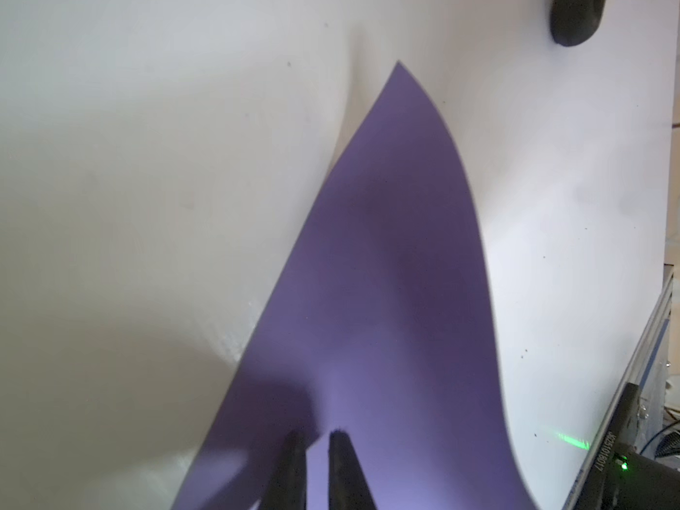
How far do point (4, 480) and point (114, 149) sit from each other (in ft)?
0.202

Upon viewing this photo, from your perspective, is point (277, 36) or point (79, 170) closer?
point (79, 170)

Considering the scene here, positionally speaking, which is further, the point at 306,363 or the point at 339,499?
the point at 306,363

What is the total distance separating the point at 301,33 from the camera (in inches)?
3.23

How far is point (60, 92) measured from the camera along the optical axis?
5.4cm

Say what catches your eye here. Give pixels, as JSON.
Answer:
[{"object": "sheet", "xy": [400, 175]}]

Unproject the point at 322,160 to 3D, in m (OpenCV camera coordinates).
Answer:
(-0.005, -0.024, 0.090)

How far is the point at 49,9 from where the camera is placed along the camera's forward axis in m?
0.052

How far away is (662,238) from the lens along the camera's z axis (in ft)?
1.380

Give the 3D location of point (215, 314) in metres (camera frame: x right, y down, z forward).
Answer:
(-0.031, 0.014, 0.078)

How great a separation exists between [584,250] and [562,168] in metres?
0.075

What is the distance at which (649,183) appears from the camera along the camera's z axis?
34.6cm

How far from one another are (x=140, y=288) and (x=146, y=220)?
1.4 centimetres

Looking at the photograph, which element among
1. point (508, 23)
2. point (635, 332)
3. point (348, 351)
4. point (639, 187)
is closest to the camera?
point (348, 351)

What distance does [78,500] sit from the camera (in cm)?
6.3

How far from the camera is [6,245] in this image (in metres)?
0.052

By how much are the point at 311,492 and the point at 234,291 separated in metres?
0.067

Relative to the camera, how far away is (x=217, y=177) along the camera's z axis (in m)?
0.073
